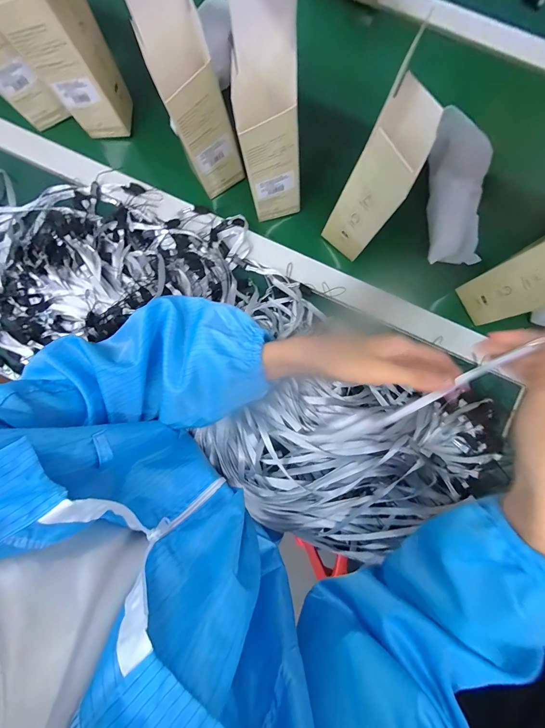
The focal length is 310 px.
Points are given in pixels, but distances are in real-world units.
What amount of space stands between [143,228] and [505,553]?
0.536 metres

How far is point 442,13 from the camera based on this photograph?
0.511 meters

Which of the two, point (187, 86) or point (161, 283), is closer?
point (187, 86)

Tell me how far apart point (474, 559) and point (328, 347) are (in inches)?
8.14

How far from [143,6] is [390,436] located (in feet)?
1.581

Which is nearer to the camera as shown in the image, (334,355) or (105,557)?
(105,557)

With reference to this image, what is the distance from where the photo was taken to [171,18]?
0.966 ft

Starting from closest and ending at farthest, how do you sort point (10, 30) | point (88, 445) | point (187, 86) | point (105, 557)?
point (105, 557), point (88, 445), point (187, 86), point (10, 30)

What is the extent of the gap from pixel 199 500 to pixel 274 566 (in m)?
0.126

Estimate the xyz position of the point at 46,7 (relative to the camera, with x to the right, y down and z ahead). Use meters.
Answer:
(-0.231, -0.364, 0.316)

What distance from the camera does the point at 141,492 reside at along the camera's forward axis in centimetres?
31.5

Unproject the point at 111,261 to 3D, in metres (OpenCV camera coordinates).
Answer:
(-0.224, -0.143, 0.431)

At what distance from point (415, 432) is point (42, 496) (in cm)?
37.7

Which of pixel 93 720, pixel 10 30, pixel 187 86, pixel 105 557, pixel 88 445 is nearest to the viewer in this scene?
pixel 93 720

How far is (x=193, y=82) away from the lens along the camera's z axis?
0.302m

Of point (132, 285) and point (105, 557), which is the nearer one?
point (105, 557)

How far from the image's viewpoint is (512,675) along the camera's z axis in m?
0.249

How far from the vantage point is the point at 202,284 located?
42.3 centimetres

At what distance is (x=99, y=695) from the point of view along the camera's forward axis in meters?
0.152

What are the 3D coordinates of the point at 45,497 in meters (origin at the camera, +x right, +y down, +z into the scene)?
(-0.139, 0.082, 0.190)

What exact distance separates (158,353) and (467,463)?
1.328 ft

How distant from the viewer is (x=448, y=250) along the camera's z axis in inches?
16.28

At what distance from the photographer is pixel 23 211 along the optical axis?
1.508 ft
